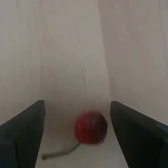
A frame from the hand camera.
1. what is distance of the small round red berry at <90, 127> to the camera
about 10.1 cm
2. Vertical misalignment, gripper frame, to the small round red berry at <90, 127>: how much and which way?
down by 0.7 cm
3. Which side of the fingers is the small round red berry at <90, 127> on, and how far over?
right by 0.7 cm
